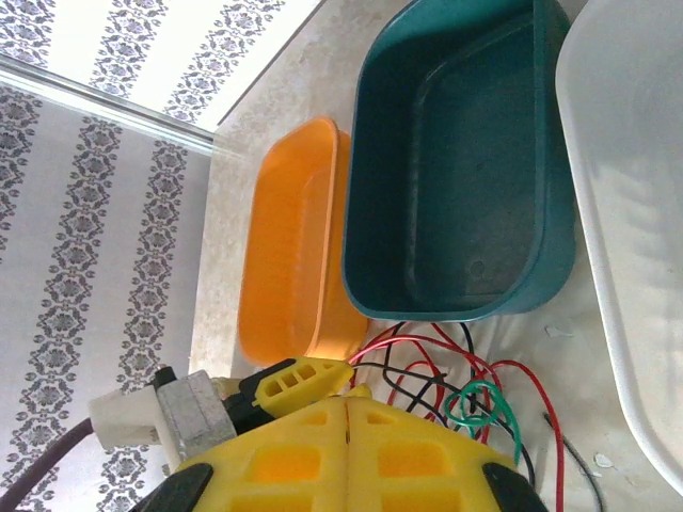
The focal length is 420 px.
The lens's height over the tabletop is 261 millimeters.
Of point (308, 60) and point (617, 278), point (308, 60) is lower.
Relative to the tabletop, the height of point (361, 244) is 52 millimeters.
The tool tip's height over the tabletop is 199 millimeters.
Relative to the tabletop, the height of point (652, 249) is 23 millimeters.
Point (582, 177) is 68 millimeters above the tabletop.
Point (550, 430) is 0 millimeters above the tabletop.
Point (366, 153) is 53 millimeters above the tabletop.
